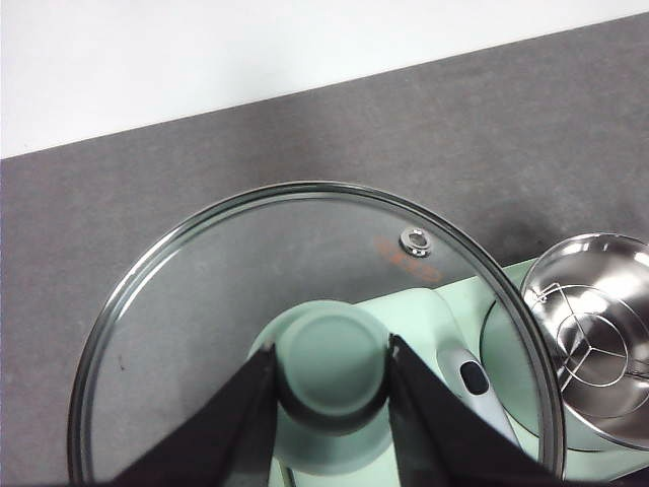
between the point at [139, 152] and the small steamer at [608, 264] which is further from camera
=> The point at [139, 152], it's more distant.
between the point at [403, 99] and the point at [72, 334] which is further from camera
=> The point at [403, 99], it's more distant.
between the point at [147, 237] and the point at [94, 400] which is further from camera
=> The point at [147, 237], it's more distant.
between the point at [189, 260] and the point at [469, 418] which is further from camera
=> The point at [189, 260], it's more distant.
